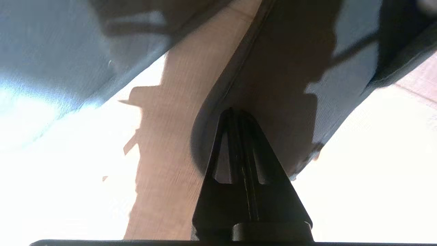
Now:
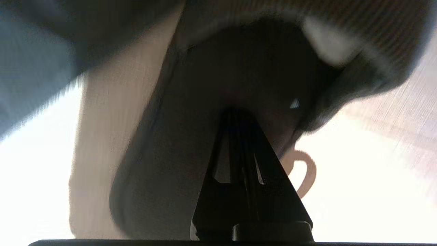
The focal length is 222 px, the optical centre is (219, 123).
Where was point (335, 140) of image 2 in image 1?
[380, 125]
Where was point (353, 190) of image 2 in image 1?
[389, 172]
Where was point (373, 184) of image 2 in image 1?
[408, 168]
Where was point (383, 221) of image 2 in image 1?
[413, 204]
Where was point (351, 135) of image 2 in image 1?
[396, 121]
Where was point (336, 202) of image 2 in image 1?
[373, 180]
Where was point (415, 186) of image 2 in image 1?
out of view
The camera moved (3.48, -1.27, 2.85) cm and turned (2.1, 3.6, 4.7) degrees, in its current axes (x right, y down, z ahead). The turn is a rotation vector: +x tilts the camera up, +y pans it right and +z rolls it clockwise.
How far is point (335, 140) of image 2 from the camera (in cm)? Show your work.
Match in image 1: (380, 125)
Lens distortion: small
With the camera's turn undone = (380, 125) rotated by (-2.1, -3.6, -4.7) degrees = (360, 121)
Parallax in x = 360 - 335 = 25 px
Pixels from centre = 360 - 219 = 141 px
Depth = (focal length × move right - pixels from centre × move ahead) / parallax = (222 × 3.48 - 141 × 2.85) / 25 = (772.56 - 401.85) / 25 = 370.71 / 25 = 14.8 cm
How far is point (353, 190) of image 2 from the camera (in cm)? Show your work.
Match in image 1: (389, 172)
Lens distortion: small
With the camera's turn undone = (389, 172) rotated by (-2.1, -3.6, -4.7) degrees = (373, 165)
Parallax in y = 165 - 190 = -25 px
Pixels from centre = 165 - 123 = 42 px
Depth = (focal length × move down - pixels from centre × move ahead) / parallax = (222 × (-1.27) - 42 × 2.85) / (-25) = (-281.94 - 119.7) / (-25) = -401.64 / (-25) = 16.1 cm
